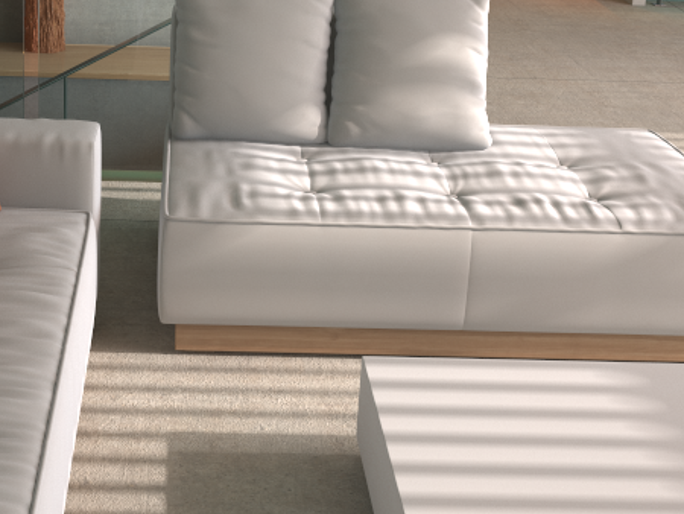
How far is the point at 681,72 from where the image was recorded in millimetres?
6748

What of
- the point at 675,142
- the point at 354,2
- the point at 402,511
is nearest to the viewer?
the point at 402,511

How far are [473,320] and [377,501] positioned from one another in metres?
0.86

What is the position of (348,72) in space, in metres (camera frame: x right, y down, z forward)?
(0.02, -0.55, 3.95)

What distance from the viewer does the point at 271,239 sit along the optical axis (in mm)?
3393

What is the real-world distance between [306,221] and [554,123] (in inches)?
103

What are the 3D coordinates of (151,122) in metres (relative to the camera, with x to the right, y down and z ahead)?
(-0.67, -0.47, 4.67)

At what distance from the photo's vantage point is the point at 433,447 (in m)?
2.71

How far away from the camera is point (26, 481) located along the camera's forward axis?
2204 mm

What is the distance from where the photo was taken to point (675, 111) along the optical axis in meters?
6.06

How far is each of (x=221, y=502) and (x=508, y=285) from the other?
101 cm

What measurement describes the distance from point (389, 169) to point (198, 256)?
0.67 m

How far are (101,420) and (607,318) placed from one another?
1.33 meters

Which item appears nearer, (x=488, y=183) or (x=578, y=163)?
(x=488, y=183)

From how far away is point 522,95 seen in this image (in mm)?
6168

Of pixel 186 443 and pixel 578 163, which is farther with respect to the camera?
pixel 578 163

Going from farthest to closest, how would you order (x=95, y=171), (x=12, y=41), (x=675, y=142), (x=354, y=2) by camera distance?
(x=675, y=142) > (x=12, y=41) > (x=354, y=2) > (x=95, y=171)

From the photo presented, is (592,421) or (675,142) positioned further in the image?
(675,142)

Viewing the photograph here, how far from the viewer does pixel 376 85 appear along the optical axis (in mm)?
3938

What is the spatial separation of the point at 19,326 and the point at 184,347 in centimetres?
87

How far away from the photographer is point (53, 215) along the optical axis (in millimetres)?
3299

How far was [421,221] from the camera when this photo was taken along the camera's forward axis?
11.3ft

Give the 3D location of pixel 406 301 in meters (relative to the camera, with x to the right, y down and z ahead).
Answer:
(0.16, 0.11, 3.49)
